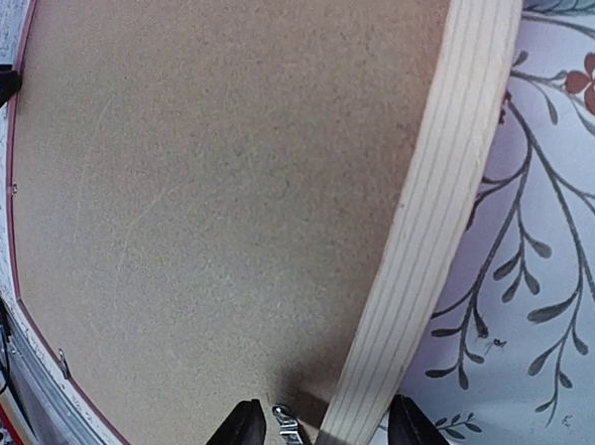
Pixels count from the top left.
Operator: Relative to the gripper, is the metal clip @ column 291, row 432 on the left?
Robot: Yes
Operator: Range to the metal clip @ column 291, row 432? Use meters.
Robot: 0.103 m
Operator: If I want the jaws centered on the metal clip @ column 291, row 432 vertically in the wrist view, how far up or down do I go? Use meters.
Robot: 0.016 m down
